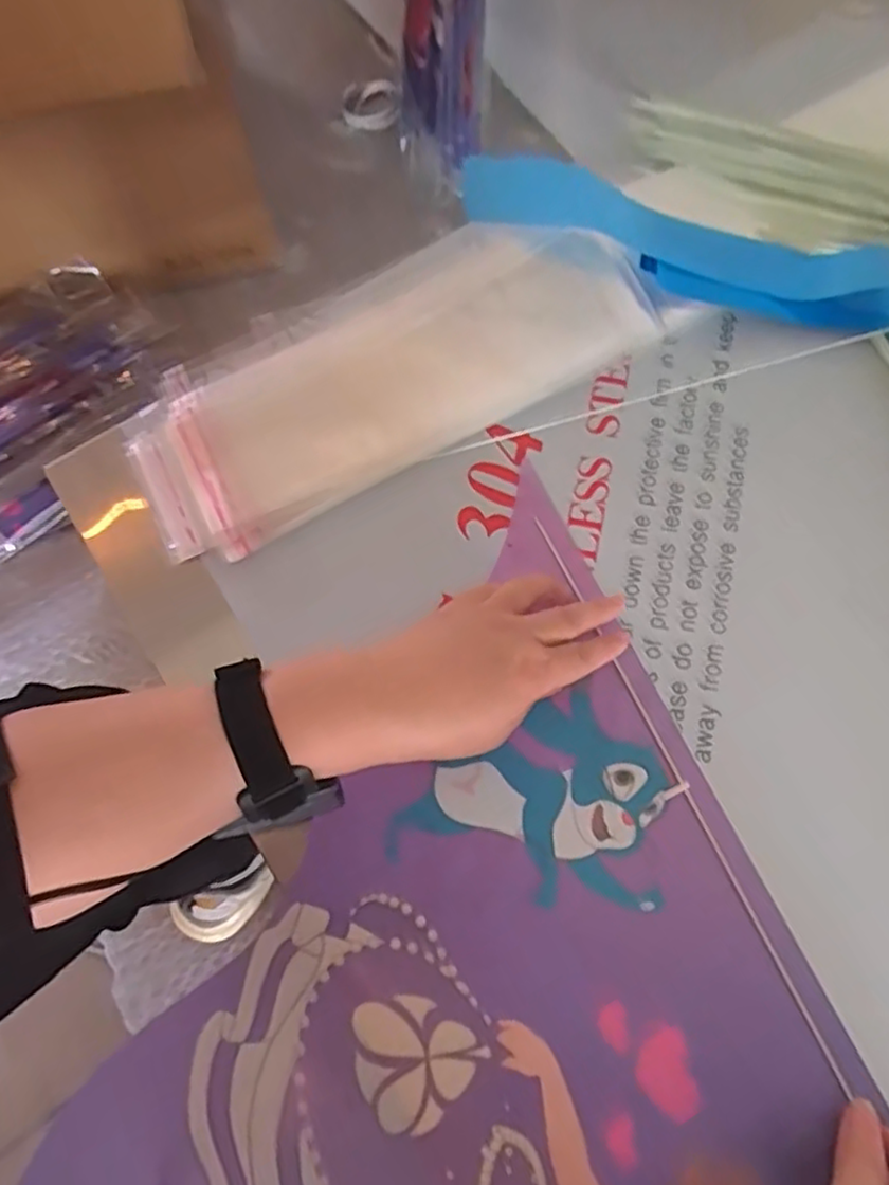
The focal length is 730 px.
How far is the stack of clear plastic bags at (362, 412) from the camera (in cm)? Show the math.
Endpoints: (146, 501), (624, 252)
True size ≈ 36.6 cm
Apparent size = √((624 − 146)² + (501 − 252)²) = 539 px
Depth = focal length × true size ÷ apparent size = 730 × 36.6 ÷ 539 = 49.6 cm
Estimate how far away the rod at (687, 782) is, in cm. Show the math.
Endpoints: (536, 518), (852, 1102)
True size ≈ 38.8 cm
Apparent size = √((852 − 536)² + (1102 − 518)²) = 664 px
Depth = focal length × true size ÷ apparent size = 730 × 38.8 ÷ 664 = 42.7 cm
